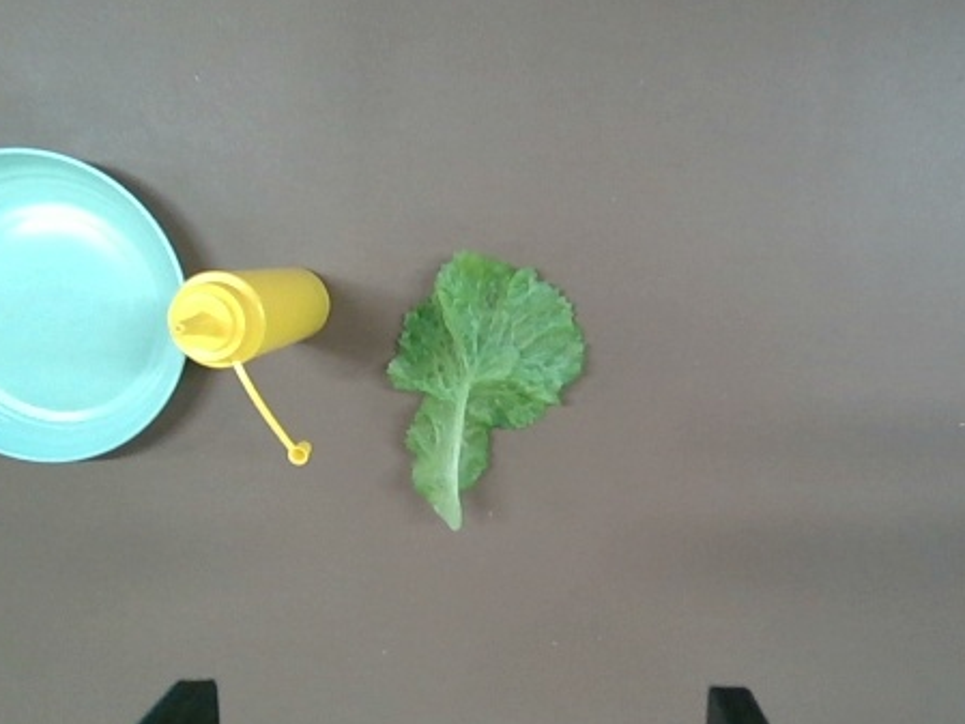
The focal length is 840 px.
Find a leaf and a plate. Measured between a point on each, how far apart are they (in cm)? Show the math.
Leaf: at (493, 346), depth ≈ 53.0 cm
Plate: at (26, 280), depth ≈ 53.7 cm
Offset across the image ≈ 30.7 cm
Depth offset = 53.7 - 53.0 = 0.7 cm
Straight-line distance = √(offset across the image² + depth offset²) = √(30.7² + 0.7²) = 30.7 cm
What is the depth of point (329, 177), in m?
0.53
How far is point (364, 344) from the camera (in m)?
0.55
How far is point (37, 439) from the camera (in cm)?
54.6
